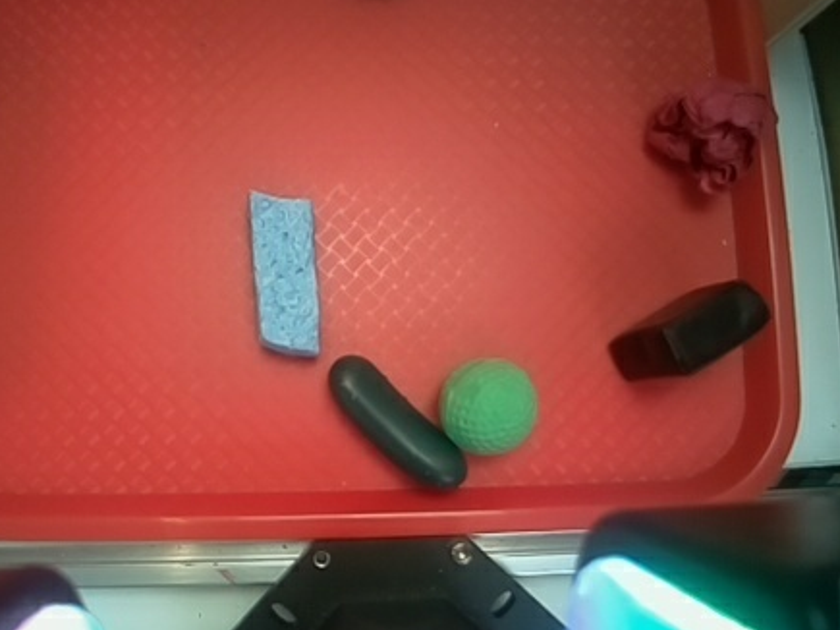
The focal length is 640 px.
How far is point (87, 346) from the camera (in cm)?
28.9
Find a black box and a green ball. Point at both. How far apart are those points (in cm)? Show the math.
Black box: pixel (690, 329), depth ≈ 25.4 cm
Green ball: pixel (491, 408), depth ≈ 25.8 cm
Offset in the image plane ≈ 8.7 cm
Depth offset = 25.8 - 25.4 = 0.4 cm
Straight-line distance = sqrt(offset in the image plane^2 + depth offset^2) = sqrt(8.7^2 + 0.4^2) = 8.7 cm
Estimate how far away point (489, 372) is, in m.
0.265
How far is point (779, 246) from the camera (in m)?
0.288
